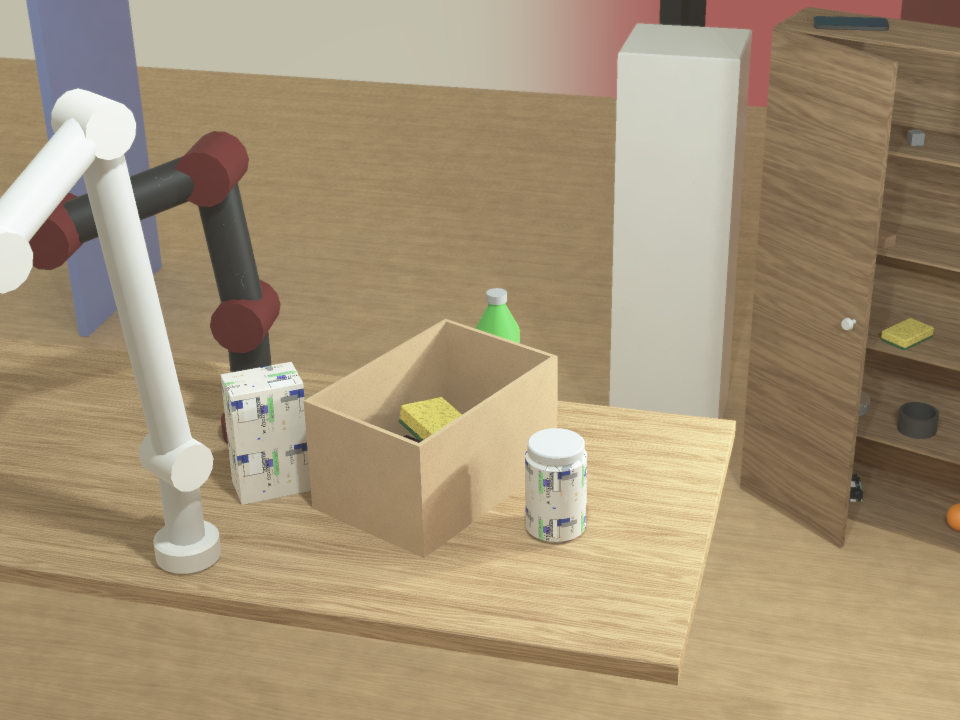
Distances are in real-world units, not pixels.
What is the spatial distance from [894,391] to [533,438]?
1958 millimetres

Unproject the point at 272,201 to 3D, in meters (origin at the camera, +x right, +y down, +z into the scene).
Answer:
(-0.756, -0.578, 5.639)

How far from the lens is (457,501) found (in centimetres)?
204.7

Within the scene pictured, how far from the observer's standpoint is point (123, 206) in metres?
1.750

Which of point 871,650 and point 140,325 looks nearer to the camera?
point 140,325

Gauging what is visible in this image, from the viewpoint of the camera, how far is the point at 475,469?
2.060 metres

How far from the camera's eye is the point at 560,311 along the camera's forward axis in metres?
4.795

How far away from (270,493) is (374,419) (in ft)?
0.582

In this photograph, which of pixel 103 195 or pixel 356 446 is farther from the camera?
pixel 356 446

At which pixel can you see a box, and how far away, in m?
(266, 432), 2.102 m

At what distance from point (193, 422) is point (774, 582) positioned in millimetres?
1681

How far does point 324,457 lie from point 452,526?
0.195m

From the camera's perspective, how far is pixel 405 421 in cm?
216.2

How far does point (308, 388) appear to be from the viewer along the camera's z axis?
2432 millimetres

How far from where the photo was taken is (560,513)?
6.619 ft

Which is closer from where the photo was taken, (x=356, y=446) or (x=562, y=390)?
(x=356, y=446)

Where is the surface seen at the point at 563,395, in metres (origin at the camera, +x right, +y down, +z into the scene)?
(0.234, 0.099, 4.326)

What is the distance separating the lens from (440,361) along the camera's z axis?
7.437 ft
